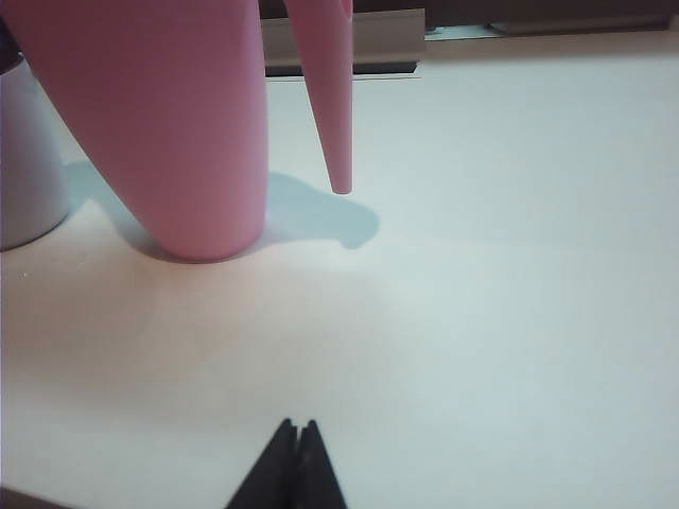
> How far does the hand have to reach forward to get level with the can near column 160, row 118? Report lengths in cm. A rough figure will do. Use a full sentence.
The forward distance from the fingertips along the approach axis to the can near column 160, row 118 is 19 cm.
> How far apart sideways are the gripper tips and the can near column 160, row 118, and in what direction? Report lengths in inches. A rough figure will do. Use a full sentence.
To be in line with the can near column 160, row 118, the fingertips should slide 4 in to the left.
